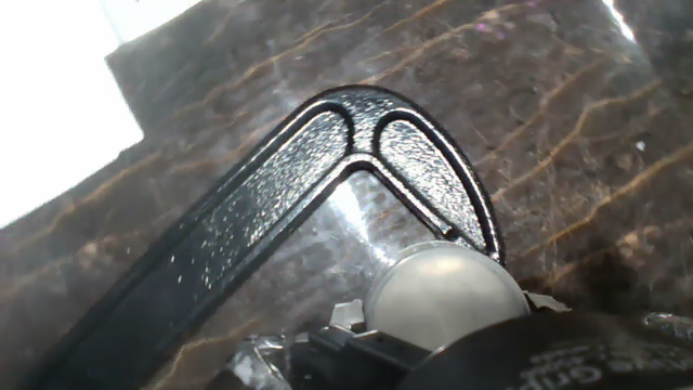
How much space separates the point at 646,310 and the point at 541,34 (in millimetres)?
161

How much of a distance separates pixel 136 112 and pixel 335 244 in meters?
0.135

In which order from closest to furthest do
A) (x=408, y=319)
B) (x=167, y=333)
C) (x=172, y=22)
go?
(x=408, y=319), (x=167, y=333), (x=172, y=22)

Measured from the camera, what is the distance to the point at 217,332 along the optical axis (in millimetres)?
265

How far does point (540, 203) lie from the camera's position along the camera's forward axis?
26.9 centimetres

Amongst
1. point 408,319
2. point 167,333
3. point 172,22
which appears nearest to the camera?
point 408,319

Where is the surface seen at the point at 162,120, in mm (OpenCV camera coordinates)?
(-108, -44, 278)

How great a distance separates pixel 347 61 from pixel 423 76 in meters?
0.044

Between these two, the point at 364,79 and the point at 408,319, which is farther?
the point at 364,79

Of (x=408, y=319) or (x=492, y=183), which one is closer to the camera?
(x=408, y=319)

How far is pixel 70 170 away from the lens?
0.910 ft

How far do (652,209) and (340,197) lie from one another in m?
0.170

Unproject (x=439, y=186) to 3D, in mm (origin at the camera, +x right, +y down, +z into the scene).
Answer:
(45, -6, 256)

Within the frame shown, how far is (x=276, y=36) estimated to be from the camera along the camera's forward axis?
0.280 metres

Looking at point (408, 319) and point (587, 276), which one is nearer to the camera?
point (408, 319)

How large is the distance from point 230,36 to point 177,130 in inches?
2.43

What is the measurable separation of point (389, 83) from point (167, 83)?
4.96 inches

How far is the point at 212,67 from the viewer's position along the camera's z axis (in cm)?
28.0

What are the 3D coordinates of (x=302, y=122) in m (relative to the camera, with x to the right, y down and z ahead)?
(-0.028, -0.041, 0.264)

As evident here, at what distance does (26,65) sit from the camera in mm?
283

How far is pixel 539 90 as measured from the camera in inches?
10.75

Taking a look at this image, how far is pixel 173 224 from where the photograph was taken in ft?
0.895

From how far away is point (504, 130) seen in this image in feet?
0.893
